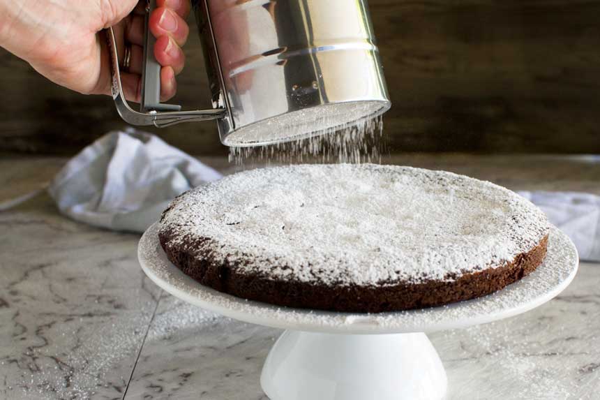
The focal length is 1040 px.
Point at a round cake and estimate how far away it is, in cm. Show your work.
Location: (354, 236)
Opposite edges: (158, 234), (546, 239)
Span in the image = sqrt((546 - 158)^2 + (239 - 234)^2) = 388 px
Physical span ≈ 22.8 cm
Depth = focal length * physical span / span in the image = 1040 * 22.8 / 388 = 61.1 cm
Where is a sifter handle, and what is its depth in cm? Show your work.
Location: (151, 91)
Opposite edges: (105, 32), (178, 123)
Span in the image = sqrt((178 - 105)^2 + (123 - 32)^2) = 117 px
Physical span ≈ 7.3 cm
Depth = focal length * physical span / span in the image = 1040 * 7.3 / 117 = 64.9 cm
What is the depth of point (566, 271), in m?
0.61
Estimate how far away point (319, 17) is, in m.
0.61
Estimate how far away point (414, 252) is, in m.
0.58
